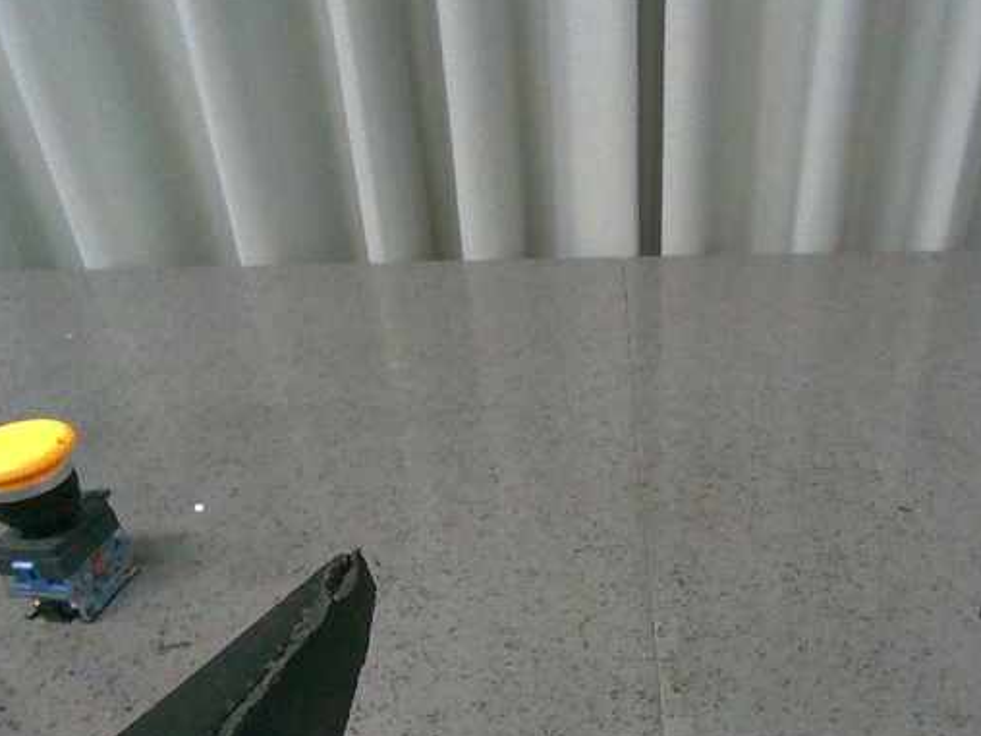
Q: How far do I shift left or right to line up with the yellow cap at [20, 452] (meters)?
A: To be in line with the yellow cap at [20, 452], the fingertips should slide 0.215 meters to the left.
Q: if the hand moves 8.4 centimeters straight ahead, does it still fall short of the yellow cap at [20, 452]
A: yes
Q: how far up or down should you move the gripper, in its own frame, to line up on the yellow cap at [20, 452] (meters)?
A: For the arm to point straight at the yellow cap at [20, 452], its up/down shift in gripper coordinates is 0.083 meters down.
